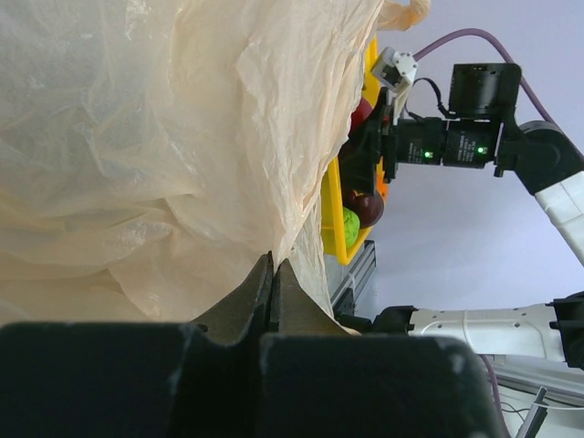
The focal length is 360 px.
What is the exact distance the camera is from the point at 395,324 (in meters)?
0.570

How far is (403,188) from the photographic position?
79.5cm

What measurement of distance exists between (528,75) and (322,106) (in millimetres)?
633

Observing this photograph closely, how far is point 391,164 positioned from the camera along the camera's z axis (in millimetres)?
457

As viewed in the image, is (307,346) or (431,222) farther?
(431,222)

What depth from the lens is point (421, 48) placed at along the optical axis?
0.678 meters

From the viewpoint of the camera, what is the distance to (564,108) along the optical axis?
2.015ft

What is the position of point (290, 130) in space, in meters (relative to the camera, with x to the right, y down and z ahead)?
(0.000, -0.043, 0.168)

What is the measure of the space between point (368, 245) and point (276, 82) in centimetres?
73.2

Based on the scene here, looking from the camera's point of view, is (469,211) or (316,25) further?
(469,211)

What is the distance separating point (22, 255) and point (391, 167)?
0.393m

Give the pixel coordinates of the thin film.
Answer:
(137,137)

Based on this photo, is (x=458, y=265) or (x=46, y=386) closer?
(x=46, y=386)

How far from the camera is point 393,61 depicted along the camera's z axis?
396mm

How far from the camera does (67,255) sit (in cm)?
21.7

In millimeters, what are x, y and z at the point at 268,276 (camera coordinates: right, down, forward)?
(-7, 18, 119)

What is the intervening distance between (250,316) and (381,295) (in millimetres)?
891

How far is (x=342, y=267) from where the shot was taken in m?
0.698
